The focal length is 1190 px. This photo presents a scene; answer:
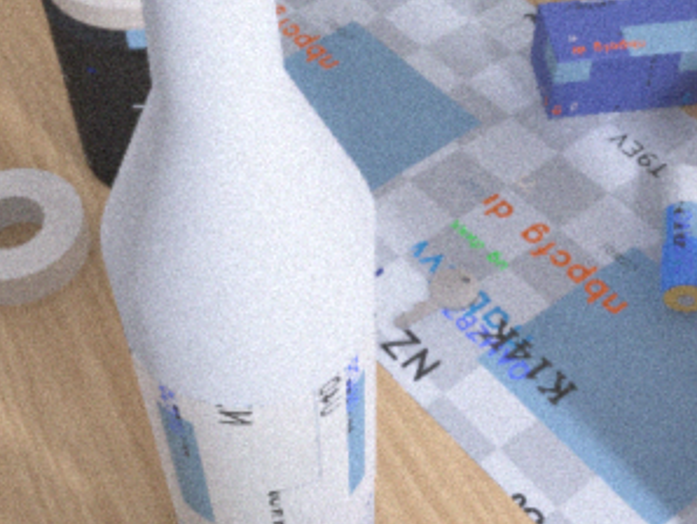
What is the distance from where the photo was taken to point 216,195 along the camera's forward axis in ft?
0.936

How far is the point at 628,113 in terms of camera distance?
1.998 ft

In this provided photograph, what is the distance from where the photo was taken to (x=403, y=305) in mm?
537

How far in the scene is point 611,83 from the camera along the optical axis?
0.592 meters

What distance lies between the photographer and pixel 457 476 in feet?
1.593

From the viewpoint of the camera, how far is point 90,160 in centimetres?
57.3

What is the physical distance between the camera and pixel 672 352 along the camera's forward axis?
20.48 inches

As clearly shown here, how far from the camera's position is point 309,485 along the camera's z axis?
14.88 inches

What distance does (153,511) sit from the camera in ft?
1.566
